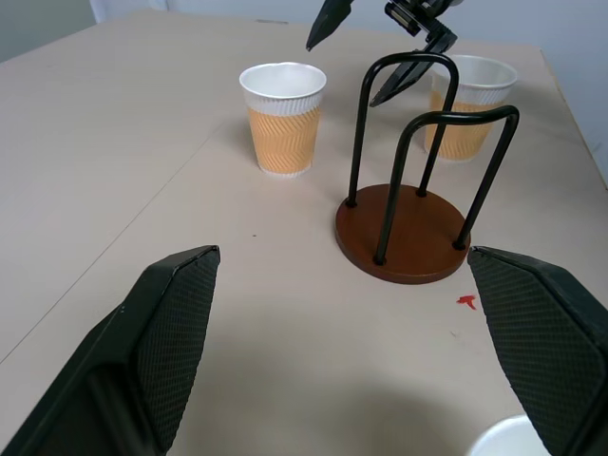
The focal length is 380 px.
The surface at [227, 225] appears at a camera distance of 0.307 meters.
The surface at [215, 201] and the surface at [553, 390] sit about 0.292 meters from each other.
Checking the surface at [464, 241] against the surface at [301, 71], the one with less depth is the surface at [464, 241].
Relative to the camera, the surface at [215, 201] sits at a depth of 0.328 meters.
From where the picture was taken, the surface at [397, 81] is about 0.312 meters away.
The range from the camera to the surface at [553, 390] is 0.069 meters.
Looking through the camera, the surface at [292, 200] is about 0.329 meters away.
